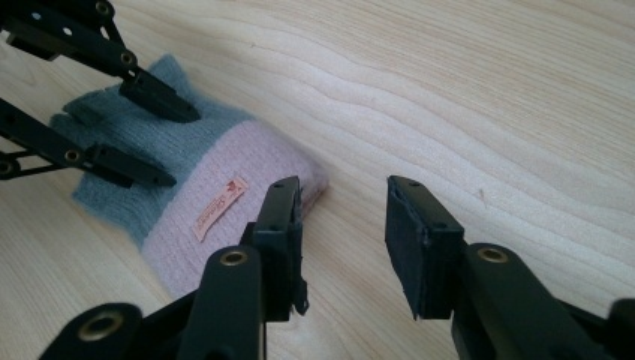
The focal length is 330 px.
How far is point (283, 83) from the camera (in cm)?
20.1
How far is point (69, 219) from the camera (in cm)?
19.7
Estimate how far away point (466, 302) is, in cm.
6.9
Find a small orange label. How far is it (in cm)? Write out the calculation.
Position in the image: (237, 186)
Edges: (194, 234), (242, 180)
Apparent span = √((242 − 194)² + (234 − 180)²) = 72 px
Actual span ≈ 3.2 cm
Distance = focal length × actual span ÷ apparent span = 330 × 3.2 ÷ 72 = 14.7 cm
